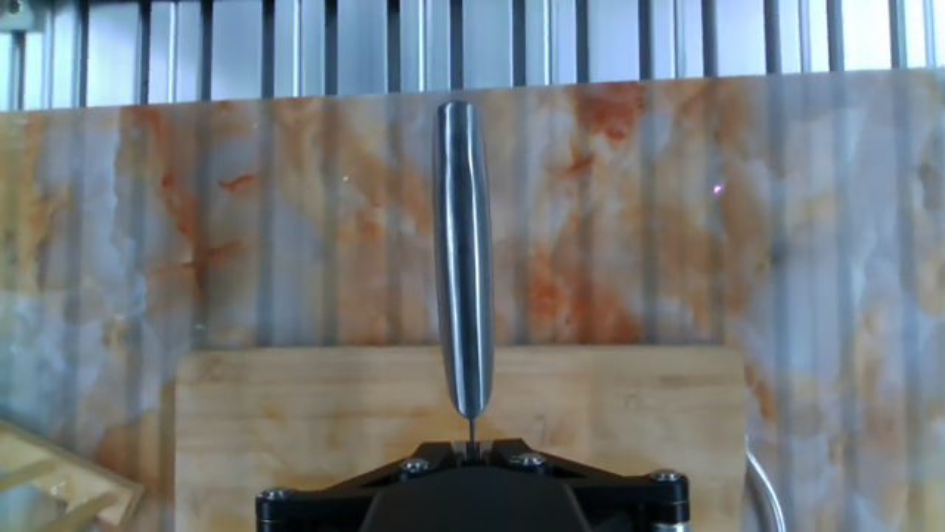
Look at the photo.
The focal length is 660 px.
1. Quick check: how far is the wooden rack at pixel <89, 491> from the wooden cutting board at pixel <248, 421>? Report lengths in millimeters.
101 millimeters
